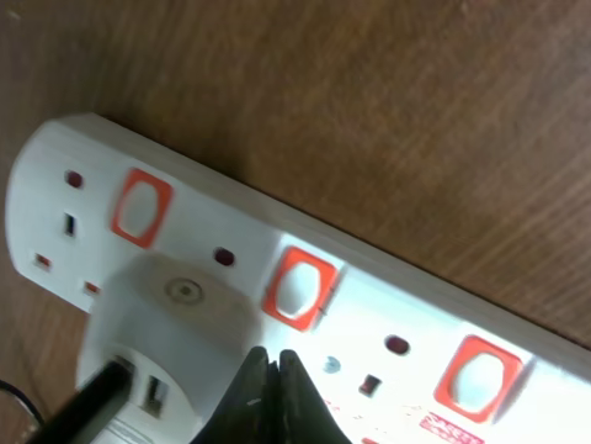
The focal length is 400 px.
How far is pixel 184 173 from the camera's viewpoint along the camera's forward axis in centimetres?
12.3

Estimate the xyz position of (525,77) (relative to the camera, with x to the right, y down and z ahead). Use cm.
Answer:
(5.7, -3.6, 10.1)

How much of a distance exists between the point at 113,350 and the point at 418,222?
9.1 cm

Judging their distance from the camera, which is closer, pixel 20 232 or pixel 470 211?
pixel 470 211

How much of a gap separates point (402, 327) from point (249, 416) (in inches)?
2.39

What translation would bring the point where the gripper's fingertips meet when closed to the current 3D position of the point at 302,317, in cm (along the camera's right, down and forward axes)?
(0.6, -0.7, 2.1)

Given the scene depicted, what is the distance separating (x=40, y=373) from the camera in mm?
219

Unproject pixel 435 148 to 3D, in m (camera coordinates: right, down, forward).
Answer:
(0.039, -0.021, 0.114)

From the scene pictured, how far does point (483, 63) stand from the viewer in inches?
4.05

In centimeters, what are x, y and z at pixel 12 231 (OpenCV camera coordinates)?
(-10.2, 0.3, 13.9)

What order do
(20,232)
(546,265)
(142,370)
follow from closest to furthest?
(142,370) < (546,265) < (20,232)

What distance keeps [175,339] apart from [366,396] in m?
0.061

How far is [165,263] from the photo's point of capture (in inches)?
4.23

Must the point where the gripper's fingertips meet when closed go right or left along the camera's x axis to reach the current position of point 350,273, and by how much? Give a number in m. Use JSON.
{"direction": "right", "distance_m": 0.020}

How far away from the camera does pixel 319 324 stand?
0.378 feet

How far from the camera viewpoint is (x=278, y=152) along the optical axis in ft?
0.417

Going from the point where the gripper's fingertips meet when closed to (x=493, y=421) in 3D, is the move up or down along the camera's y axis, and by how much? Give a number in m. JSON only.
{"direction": "down", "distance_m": 0.020}

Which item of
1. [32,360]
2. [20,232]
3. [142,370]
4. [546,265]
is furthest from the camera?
[32,360]

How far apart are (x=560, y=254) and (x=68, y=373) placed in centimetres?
23.1

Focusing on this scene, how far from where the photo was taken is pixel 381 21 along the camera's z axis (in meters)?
0.106

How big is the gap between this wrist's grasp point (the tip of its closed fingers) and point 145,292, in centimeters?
3.6

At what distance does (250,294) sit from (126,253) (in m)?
0.043

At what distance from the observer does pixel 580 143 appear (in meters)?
0.103

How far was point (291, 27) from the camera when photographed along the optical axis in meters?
0.113

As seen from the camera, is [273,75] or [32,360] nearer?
[273,75]

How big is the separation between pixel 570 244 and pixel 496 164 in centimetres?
3.0

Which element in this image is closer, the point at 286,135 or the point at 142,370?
the point at 142,370
